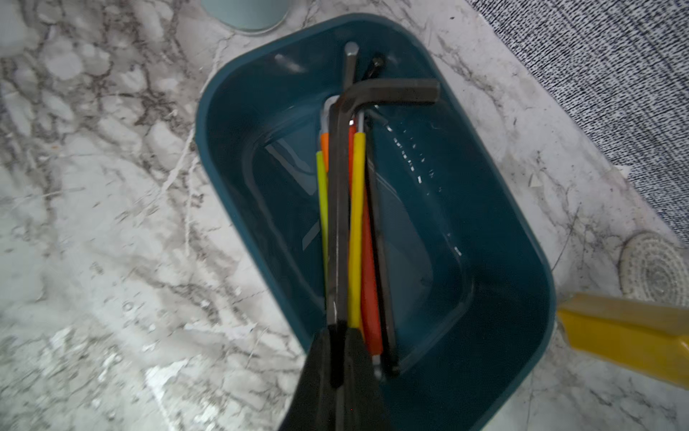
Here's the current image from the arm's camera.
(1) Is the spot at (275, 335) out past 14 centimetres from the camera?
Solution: Yes.
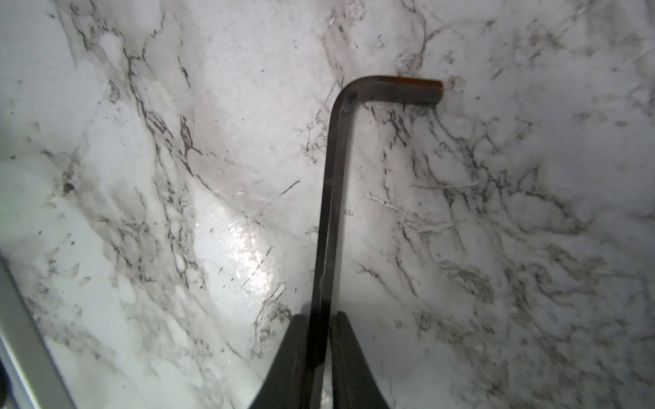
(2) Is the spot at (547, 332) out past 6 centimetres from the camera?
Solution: Yes.
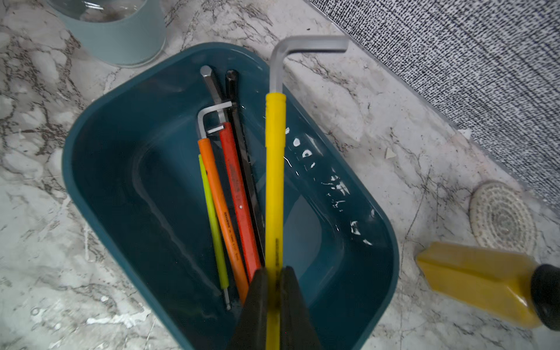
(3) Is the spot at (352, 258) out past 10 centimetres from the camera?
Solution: Yes.
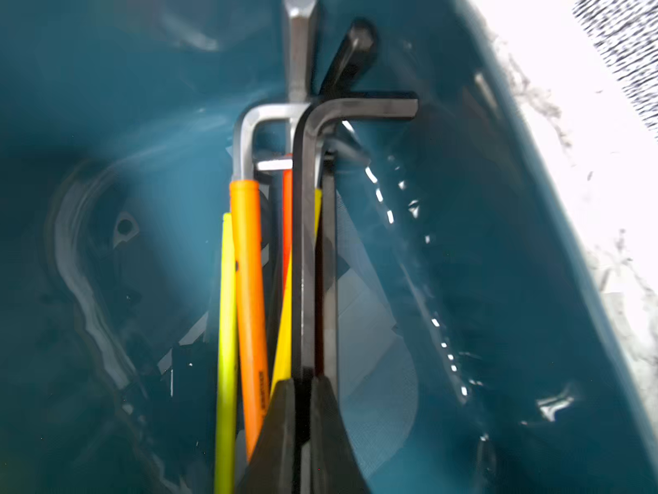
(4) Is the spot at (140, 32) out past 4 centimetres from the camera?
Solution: Yes.
